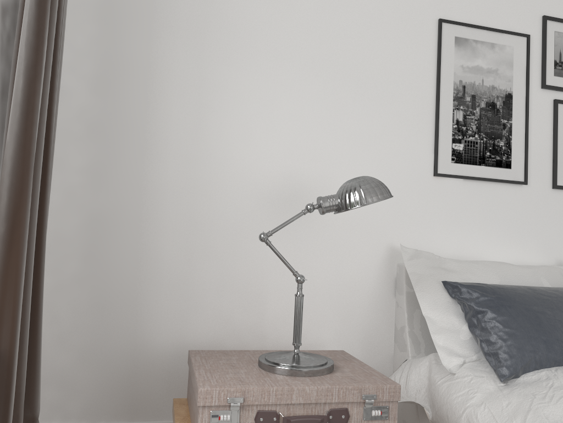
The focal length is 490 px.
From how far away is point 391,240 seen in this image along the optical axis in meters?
2.37

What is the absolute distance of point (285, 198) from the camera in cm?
225

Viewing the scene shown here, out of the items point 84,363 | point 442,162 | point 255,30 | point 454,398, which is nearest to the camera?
point 454,398

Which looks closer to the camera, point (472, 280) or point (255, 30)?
point (472, 280)

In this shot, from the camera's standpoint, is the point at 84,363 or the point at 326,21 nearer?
the point at 84,363

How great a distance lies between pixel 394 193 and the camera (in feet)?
7.83

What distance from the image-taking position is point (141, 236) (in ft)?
6.86

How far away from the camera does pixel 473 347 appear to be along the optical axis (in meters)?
1.89

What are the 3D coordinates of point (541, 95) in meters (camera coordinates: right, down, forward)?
(1.40, -0.62, 2.63)

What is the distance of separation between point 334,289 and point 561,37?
6.18 feet

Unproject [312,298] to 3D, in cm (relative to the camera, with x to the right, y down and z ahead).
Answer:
(14, 40, 226)

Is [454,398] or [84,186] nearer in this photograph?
[454,398]

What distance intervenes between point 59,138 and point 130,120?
30 cm

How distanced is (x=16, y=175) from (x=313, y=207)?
0.95m

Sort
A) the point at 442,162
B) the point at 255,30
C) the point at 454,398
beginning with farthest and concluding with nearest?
the point at 442,162 → the point at 255,30 → the point at 454,398

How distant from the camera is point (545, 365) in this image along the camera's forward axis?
1741mm

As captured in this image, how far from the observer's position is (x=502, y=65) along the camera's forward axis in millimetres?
2571

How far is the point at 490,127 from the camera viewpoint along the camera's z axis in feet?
8.30

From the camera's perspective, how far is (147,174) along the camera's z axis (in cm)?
211

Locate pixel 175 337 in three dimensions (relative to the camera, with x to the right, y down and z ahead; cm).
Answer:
(-46, 54, 210)

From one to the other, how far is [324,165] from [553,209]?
1308 millimetres

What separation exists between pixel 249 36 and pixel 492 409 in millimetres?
1804

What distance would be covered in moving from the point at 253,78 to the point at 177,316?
44.2 inches
